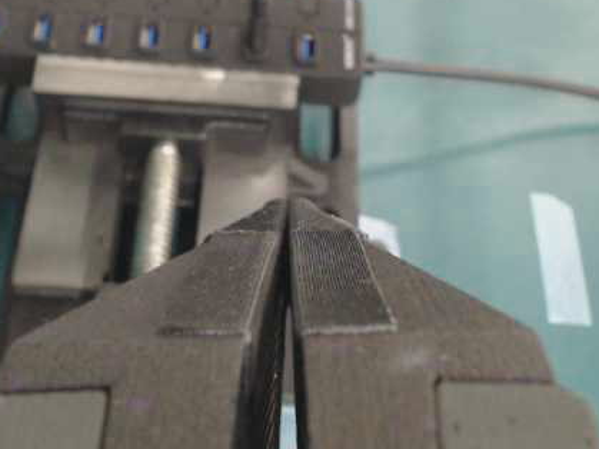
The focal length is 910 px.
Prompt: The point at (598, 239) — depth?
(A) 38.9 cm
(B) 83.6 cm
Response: A

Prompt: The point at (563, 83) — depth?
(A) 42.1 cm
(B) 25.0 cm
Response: A

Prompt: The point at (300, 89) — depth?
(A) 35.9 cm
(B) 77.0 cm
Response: A

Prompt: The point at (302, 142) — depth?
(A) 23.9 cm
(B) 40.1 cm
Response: B

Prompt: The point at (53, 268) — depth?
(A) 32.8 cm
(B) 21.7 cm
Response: A

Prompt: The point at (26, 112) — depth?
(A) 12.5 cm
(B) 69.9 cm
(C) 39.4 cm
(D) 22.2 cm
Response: C

